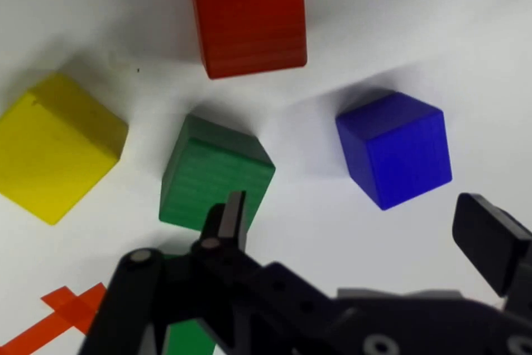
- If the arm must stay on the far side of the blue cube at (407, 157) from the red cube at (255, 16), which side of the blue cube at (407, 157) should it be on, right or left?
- right
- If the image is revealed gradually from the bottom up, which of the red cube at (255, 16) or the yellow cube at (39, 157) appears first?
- the yellow cube
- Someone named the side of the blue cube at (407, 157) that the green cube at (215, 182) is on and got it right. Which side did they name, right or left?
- left
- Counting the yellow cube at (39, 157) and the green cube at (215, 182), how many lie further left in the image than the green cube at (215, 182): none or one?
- one
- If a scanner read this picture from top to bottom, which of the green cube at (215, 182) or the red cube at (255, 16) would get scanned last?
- the green cube
